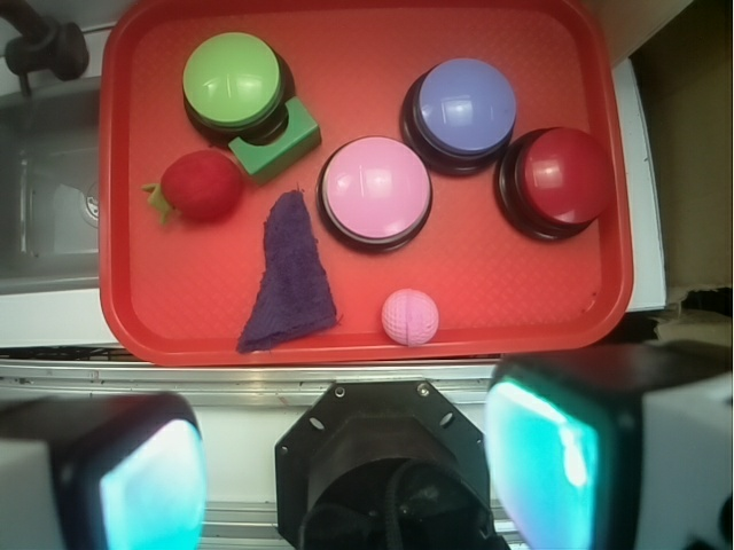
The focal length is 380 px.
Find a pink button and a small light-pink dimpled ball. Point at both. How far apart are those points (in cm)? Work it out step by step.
Pink button: at (375, 189), depth ≈ 25.7 cm
Small light-pink dimpled ball: at (408, 315), depth ≈ 25.9 cm
Offset in the image plane ≈ 8.9 cm
Depth offset = 25.9 - 25.7 = 0.2 cm
Total distance = sqrt(offset in the image plane^2 + depth offset^2) = sqrt(8.9^2 + 0.2^2) = 8.9 cm
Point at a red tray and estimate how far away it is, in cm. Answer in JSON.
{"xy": [515, 287], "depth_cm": 28.8}
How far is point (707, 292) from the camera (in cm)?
27.1
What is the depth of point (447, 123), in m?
0.258
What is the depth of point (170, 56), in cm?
29.5
